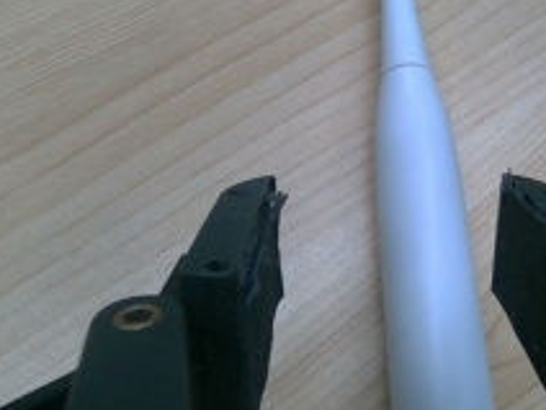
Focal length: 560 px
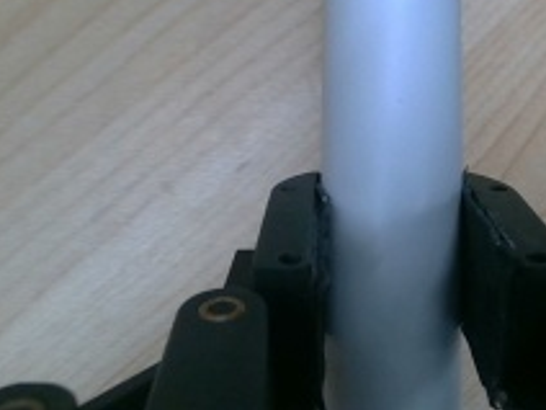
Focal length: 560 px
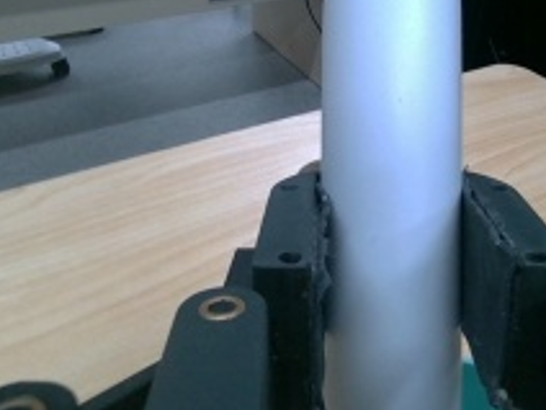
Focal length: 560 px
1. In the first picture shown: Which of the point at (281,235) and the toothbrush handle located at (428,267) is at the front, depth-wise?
the toothbrush handle located at (428,267)
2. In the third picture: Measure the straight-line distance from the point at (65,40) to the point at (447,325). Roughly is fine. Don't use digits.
two thousand thirty-nine millimetres
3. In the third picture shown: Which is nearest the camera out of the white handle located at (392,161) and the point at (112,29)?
the white handle located at (392,161)
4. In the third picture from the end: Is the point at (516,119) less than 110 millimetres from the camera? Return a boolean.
false
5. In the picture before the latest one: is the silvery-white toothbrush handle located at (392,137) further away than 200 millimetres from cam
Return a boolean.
false
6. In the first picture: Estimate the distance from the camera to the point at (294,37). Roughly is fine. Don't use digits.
one hundred ninety millimetres
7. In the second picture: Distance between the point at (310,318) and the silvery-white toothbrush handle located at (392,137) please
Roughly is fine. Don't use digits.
thirty-one millimetres
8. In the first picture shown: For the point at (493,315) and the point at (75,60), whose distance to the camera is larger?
the point at (75,60)
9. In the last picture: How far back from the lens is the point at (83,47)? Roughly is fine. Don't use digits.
one thousand eight hundred sixty-eight millimetres
